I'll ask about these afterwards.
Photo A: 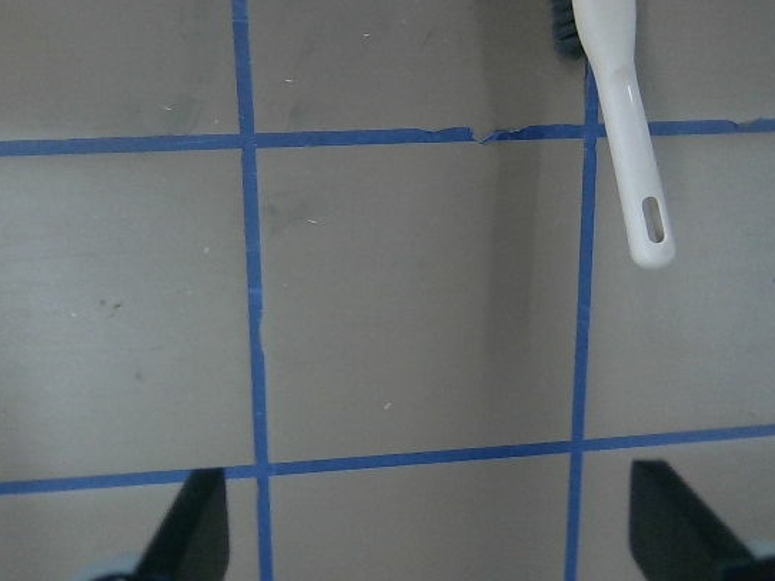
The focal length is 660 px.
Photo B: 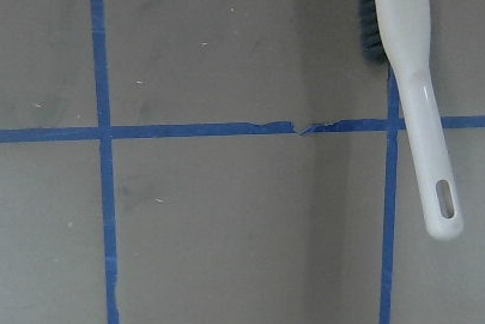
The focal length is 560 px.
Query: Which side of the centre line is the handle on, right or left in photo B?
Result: Right.
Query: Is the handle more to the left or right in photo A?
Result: Right.
